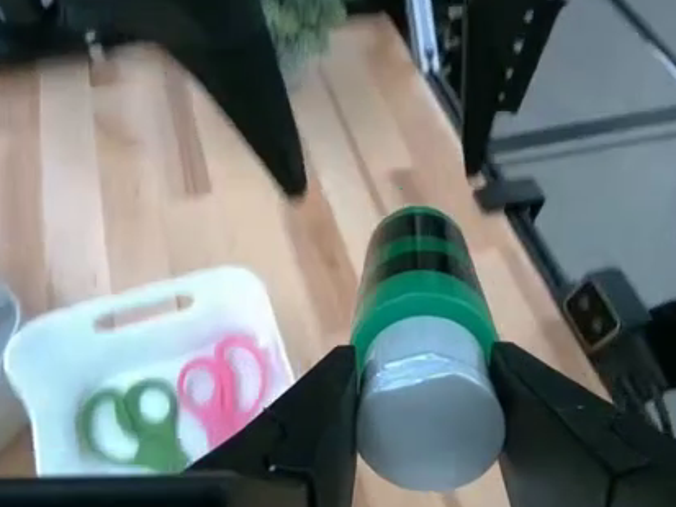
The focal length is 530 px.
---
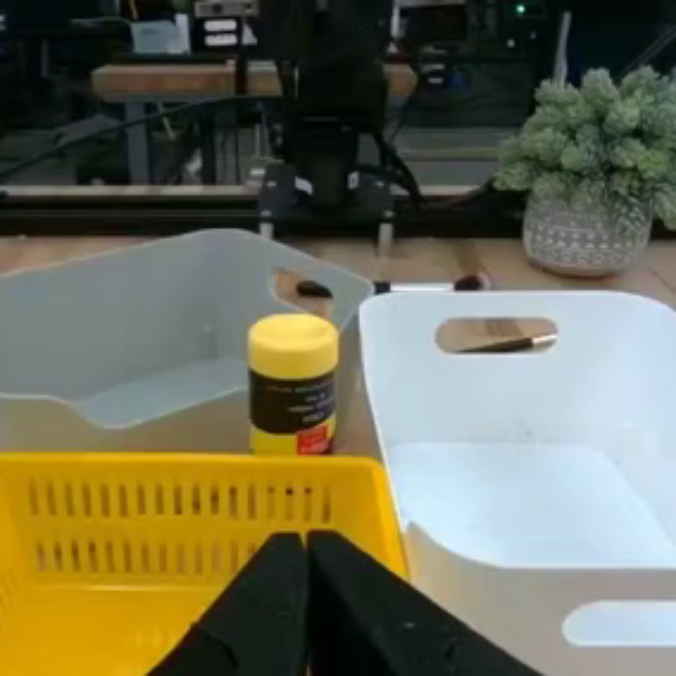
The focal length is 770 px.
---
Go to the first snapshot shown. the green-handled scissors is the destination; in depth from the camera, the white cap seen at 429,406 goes farther
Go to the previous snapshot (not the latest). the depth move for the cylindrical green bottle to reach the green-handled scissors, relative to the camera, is farther
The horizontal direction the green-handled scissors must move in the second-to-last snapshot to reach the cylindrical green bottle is right.
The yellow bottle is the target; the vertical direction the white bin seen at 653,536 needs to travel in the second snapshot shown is up.
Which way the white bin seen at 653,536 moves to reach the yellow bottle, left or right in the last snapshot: left.
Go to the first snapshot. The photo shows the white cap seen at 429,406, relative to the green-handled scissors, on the right.
